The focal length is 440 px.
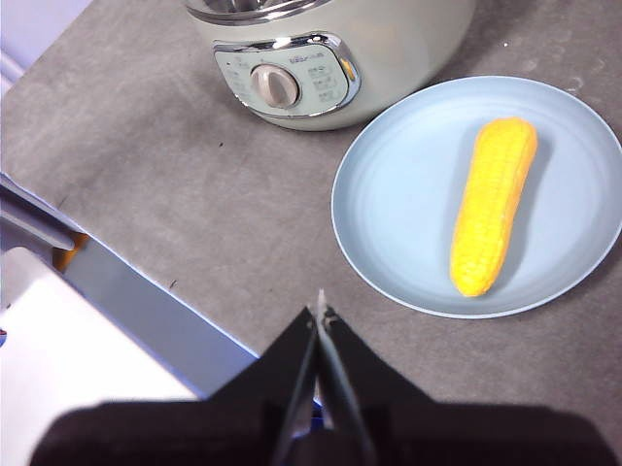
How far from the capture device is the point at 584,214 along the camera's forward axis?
297 mm

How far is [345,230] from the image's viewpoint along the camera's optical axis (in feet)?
1.118

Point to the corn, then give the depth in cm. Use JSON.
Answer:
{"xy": [493, 203], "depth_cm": 28.5}

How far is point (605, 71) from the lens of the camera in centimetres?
34.7

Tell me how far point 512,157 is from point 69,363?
0.401m

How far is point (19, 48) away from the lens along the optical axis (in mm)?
1221

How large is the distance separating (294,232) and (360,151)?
0.088m

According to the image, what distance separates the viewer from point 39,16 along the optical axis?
120.0 cm

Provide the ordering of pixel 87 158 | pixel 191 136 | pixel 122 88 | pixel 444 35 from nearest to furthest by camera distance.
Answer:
pixel 444 35 → pixel 191 136 → pixel 87 158 → pixel 122 88

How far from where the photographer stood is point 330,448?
0.064 metres

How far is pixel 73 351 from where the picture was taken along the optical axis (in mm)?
397

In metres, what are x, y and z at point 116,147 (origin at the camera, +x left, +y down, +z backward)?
(0.242, -0.101, -0.527)

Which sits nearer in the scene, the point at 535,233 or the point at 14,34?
the point at 535,233

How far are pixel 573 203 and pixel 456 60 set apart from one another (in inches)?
7.09

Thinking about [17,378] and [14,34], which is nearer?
[17,378]

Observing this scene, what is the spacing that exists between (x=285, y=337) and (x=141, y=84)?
561 millimetres

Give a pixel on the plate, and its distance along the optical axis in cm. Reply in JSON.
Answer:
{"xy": [389, 215], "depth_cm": 34.9}

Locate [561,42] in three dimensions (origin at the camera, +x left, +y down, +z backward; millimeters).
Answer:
(-207, -162, -375)

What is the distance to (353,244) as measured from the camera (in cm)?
33.5
